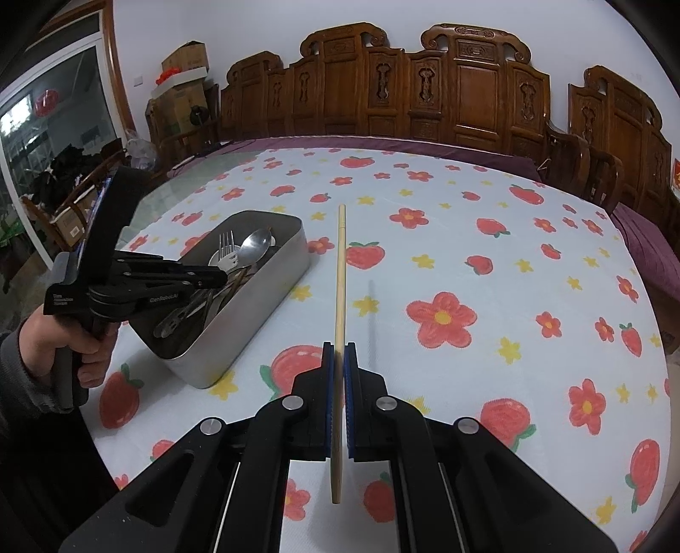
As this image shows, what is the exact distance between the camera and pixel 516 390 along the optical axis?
17.1 centimetres

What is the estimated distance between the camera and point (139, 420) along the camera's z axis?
0.181m

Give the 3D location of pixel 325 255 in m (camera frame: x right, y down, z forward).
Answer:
(-0.016, -0.039, 0.323)

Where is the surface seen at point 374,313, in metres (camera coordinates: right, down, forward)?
(0.034, 0.026, 0.250)

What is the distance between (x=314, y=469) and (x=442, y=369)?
0.424ft

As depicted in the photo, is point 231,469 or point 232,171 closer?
point 231,469

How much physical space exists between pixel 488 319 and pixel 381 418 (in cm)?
20.3

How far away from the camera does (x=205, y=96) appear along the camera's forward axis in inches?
60.02

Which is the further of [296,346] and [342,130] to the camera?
[342,130]

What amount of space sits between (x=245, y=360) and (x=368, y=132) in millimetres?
1294

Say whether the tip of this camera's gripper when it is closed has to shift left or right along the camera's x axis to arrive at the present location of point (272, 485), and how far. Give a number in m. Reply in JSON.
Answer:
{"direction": "left", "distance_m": 0.016}

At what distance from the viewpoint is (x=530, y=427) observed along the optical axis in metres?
0.145

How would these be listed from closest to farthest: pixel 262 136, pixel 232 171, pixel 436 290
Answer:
pixel 436 290
pixel 232 171
pixel 262 136

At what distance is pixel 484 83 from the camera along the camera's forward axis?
76.1 centimetres

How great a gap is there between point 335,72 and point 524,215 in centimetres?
130.5

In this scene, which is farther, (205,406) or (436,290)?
(436,290)

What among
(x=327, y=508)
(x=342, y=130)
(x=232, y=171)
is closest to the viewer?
(x=327, y=508)

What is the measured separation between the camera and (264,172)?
0.596 m

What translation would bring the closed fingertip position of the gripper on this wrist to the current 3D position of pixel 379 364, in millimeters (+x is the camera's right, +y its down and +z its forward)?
(33, 28, 82)

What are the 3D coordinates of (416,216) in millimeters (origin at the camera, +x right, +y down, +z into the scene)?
(115, -103, 365)

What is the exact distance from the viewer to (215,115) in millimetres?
1569

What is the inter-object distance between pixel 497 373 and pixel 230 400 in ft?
0.762

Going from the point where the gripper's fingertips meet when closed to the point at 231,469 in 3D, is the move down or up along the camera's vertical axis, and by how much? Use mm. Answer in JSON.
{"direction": "down", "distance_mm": 19}

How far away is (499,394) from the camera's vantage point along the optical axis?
17.3cm

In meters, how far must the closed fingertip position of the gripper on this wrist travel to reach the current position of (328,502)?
0.113

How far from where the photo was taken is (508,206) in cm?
36.9

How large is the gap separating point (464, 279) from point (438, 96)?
1127 millimetres
